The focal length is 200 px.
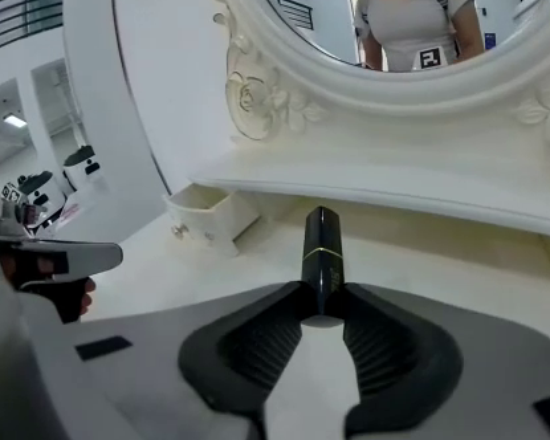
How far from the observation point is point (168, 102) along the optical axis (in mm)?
602

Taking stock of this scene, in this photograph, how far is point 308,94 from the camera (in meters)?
0.25

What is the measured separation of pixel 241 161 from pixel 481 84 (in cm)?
34.6

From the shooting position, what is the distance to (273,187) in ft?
0.75

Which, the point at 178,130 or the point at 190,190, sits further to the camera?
the point at 178,130

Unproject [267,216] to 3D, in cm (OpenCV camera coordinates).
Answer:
(-1.3, -0.5, 32.2)

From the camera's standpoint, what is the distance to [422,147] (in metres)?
0.18

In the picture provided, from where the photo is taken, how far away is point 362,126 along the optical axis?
8.74 inches

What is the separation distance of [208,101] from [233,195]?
1.099 ft

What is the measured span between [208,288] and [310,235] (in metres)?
0.18

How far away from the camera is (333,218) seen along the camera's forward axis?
13.3 cm

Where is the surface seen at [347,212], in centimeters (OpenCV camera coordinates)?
(10.7, -0.9, 28.5)

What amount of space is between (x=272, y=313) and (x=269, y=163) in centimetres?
23.2

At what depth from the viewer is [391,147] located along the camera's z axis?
21.2 cm

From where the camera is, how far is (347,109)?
0.718ft

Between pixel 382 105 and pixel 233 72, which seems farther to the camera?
pixel 233 72

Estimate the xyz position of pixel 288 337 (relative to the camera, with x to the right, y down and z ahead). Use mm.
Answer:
(5, 61, 101)

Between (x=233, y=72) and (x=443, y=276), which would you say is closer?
(x=443, y=276)

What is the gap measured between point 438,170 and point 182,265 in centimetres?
35.5

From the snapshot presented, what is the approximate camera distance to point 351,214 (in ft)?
0.92

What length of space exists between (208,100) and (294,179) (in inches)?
15.54

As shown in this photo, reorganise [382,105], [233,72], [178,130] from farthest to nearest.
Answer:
[178,130] > [233,72] > [382,105]

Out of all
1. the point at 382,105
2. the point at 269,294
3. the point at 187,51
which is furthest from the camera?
the point at 187,51
